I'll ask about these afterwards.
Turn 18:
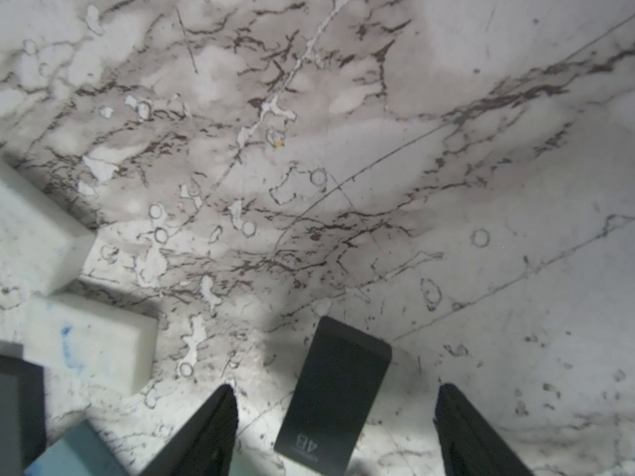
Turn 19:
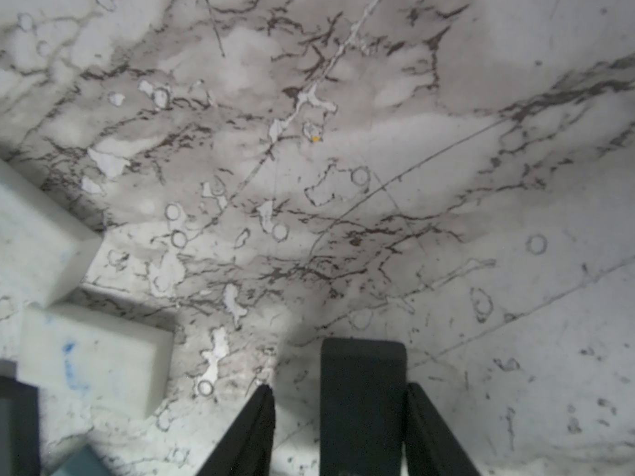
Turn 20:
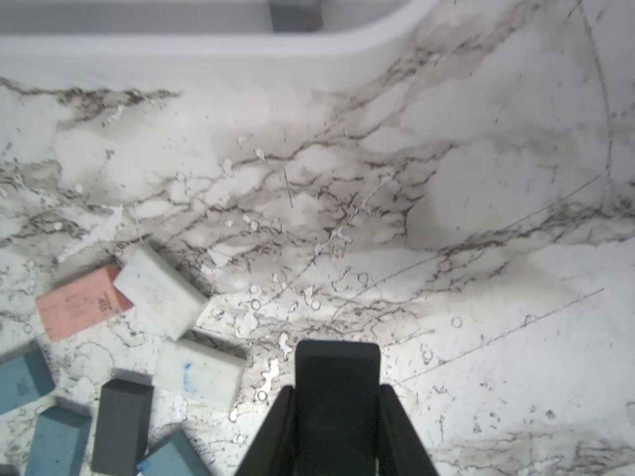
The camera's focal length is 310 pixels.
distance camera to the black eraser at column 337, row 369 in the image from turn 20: 3.5 inches
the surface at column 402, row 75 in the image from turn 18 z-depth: 3.6 inches
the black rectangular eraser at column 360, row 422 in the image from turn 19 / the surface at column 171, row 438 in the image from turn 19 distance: 2.7 inches
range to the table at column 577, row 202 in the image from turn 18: 3.4 inches
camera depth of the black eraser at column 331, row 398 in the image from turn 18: 4.0 inches
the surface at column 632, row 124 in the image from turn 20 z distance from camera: 5.7 inches
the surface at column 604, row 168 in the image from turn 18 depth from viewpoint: 3.3 inches
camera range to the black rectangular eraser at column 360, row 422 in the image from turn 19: 3.5 inches
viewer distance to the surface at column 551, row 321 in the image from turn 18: 3.6 inches
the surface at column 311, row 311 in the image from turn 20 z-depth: 6.7 inches
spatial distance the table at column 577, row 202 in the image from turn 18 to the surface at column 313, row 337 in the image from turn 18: 3.6 inches
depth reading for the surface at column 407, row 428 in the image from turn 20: 2.9 inches
